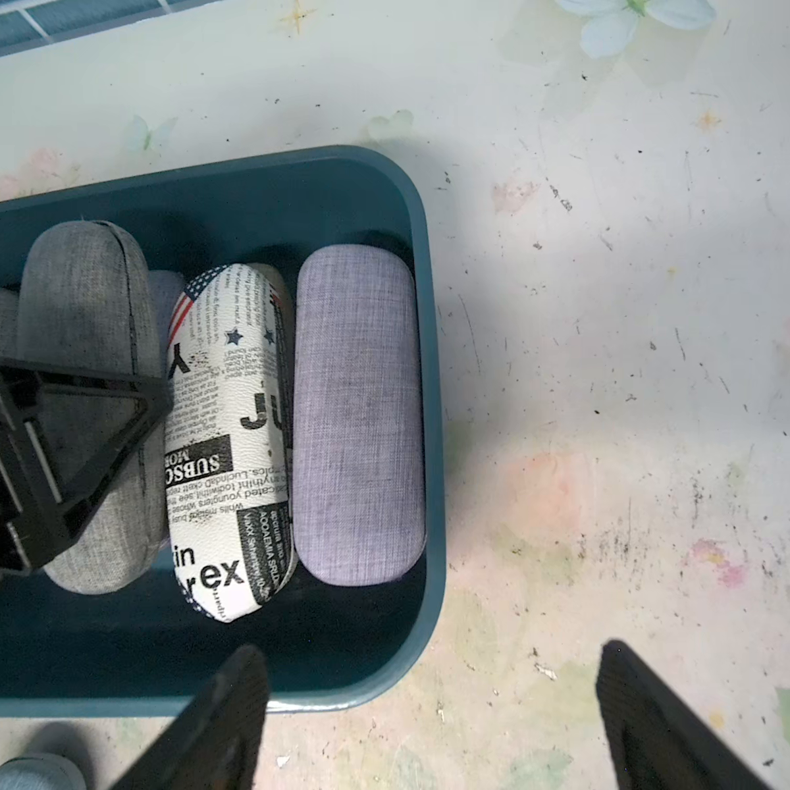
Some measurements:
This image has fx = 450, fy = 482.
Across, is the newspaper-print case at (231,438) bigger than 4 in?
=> no
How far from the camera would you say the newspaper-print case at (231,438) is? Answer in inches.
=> 8.2
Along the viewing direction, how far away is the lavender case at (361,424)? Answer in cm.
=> 20.4
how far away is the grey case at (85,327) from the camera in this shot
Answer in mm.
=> 208
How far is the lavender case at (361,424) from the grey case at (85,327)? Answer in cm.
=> 13.7
